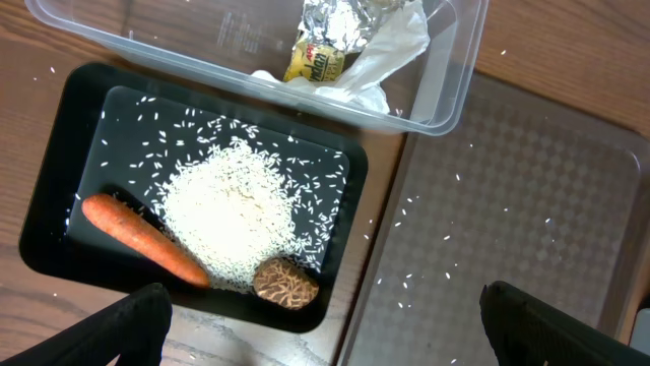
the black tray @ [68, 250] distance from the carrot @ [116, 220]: 2.8 in
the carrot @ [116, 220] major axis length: 5.3 in
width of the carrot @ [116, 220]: 1.0 in
